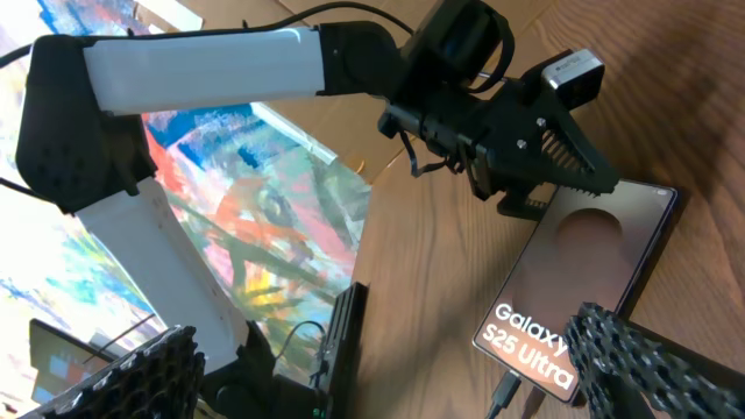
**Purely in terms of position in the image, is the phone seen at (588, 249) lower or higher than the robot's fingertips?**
higher

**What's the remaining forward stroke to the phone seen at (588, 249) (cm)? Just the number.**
17.0

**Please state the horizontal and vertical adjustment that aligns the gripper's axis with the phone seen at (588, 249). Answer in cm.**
right: 16.2, down: 7.3

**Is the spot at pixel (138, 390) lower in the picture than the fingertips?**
yes

